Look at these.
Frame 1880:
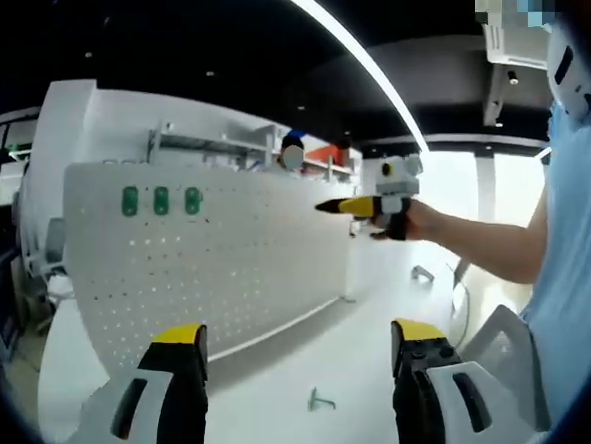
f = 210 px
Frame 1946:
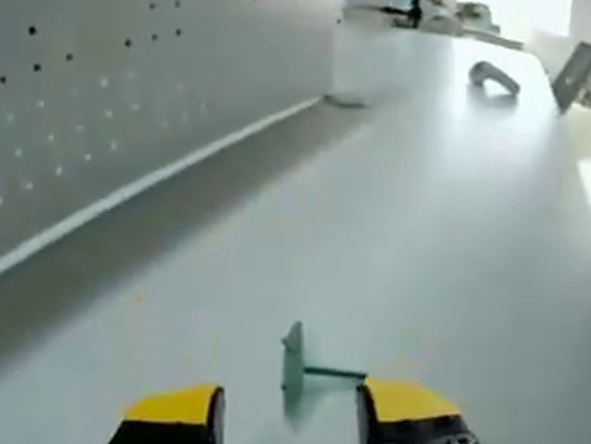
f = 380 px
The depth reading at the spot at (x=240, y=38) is 34.4 centimetres.
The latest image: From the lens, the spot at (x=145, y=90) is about 27.6 centimetres away.
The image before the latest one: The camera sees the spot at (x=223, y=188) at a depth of 34.9 centimetres.
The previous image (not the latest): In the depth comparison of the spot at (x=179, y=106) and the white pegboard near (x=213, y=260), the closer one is the white pegboard near (x=213, y=260).
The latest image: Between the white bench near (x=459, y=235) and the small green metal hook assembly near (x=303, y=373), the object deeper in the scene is the white bench.
